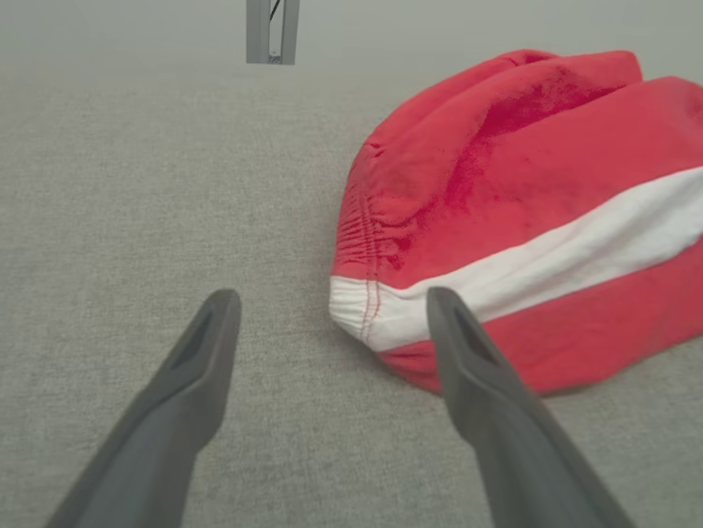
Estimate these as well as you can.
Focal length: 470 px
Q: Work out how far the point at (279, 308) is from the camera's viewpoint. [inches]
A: About 7.0in
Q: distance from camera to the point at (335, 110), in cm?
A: About 31.2cm
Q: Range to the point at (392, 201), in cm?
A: About 16.4cm
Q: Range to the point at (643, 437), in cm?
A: About 16.5cm
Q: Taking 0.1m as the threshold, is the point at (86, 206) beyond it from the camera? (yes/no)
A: Yes
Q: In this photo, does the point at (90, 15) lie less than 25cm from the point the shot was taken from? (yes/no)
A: No
